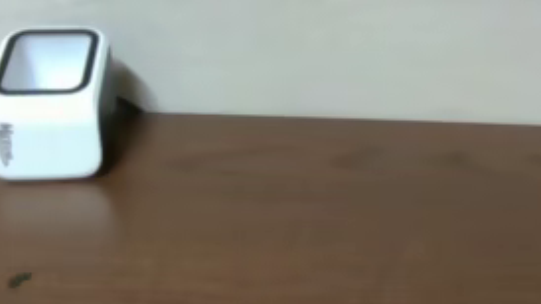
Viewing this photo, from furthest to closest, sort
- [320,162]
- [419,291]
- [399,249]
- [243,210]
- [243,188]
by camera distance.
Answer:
[320,162] > [243,188] > [243,210] > [399,249] > [419,291]

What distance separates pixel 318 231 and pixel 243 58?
219mm

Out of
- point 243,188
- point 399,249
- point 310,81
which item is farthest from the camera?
point 310,81

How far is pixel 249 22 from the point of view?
0.585 meters

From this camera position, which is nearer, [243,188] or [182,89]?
[243,188]

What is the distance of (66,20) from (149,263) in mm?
287

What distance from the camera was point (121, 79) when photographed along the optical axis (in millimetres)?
624

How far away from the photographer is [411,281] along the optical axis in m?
0.386

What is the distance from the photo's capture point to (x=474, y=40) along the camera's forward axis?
56.6cm

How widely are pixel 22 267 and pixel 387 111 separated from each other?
0.346 meters

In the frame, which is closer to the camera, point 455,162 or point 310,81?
point 455,162

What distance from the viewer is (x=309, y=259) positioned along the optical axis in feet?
1.351

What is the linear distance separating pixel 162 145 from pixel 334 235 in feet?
0.663

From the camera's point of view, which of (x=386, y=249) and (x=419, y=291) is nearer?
(x=419, y=291)

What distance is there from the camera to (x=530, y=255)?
0.408 m

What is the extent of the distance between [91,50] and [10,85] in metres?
0.067

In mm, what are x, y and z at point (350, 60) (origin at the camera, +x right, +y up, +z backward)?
(74, 82, -588)

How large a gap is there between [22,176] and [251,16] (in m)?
0.232

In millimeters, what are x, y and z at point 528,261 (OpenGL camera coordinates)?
(169, -71, -401)

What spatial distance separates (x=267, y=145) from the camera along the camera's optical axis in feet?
1.861

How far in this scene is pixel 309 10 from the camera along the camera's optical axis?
1.883 ft

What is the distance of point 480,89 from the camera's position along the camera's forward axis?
22.99 inches

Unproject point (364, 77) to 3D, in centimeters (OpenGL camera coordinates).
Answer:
(8.7, 6.7, -59.3)
